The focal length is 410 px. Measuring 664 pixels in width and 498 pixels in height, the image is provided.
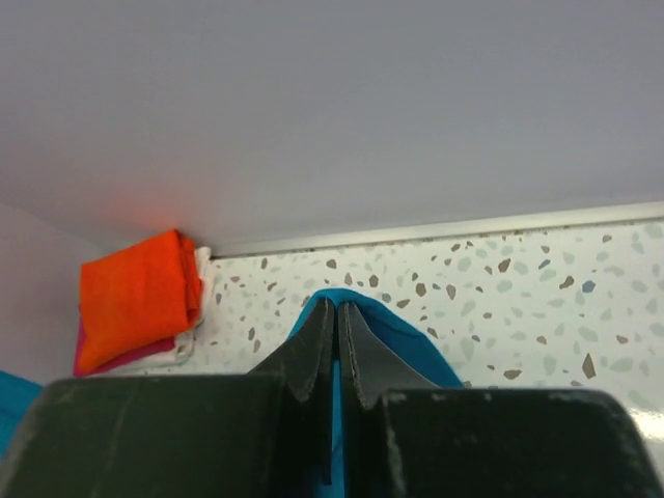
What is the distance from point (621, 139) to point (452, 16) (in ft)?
0.74

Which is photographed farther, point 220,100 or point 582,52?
point 220,100

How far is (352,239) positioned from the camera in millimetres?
632

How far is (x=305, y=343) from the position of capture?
3.81 inches

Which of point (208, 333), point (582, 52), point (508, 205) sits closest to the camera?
point (582, 52)

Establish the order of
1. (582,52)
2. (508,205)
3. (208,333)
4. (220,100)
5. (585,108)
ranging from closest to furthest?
(582,52) < (585,108) < (220,100) < (508,205) < (208,333)

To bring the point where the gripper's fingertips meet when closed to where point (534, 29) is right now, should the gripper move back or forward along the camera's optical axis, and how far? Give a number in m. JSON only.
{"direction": "forward", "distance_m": 0.153}

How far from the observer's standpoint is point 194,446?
0.03 meters

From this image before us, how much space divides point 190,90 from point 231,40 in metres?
0.09

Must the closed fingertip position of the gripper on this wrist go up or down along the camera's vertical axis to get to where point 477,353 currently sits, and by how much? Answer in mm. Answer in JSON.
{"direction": "down", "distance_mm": 101}

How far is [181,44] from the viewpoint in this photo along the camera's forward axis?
352 millimetres

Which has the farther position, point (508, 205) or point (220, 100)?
point (508, 205)

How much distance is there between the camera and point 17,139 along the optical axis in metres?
0.52

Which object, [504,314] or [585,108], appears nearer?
[585,108]

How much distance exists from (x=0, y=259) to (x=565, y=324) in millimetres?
886

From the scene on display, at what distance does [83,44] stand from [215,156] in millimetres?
176

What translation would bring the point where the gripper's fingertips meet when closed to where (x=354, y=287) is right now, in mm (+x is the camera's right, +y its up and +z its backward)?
(22, -29, -449)

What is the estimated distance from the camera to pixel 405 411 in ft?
0.10

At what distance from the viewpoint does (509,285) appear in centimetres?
50.7

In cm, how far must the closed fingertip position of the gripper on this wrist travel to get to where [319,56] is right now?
27.5

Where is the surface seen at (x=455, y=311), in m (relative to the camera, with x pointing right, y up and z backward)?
(0.148, -0.072, -0.523)

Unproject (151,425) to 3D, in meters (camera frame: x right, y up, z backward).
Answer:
(-0.015, -0.013, -0.031)

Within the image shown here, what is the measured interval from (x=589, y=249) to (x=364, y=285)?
28.9 cm

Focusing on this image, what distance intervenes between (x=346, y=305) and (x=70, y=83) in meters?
0.44

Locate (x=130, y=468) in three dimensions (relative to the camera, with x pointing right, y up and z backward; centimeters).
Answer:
(-1.5, -1.6, -2.9)

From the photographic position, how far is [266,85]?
38.7cm

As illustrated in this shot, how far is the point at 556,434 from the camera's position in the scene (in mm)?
31
